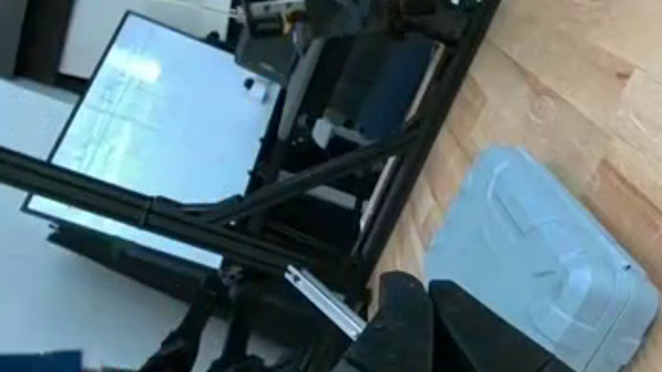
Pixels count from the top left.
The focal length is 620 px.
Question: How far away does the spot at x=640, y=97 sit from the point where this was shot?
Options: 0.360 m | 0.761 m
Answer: 0.360 m

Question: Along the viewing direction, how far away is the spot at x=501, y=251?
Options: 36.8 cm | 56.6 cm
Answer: 36.8 cm

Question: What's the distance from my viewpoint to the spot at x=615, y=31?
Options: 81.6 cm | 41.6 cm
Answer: 41.6 cm

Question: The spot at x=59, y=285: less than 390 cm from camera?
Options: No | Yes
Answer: Yes

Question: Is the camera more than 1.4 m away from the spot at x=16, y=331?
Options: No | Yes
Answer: Yes

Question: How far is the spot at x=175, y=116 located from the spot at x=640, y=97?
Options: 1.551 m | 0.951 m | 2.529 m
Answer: 2.529 m

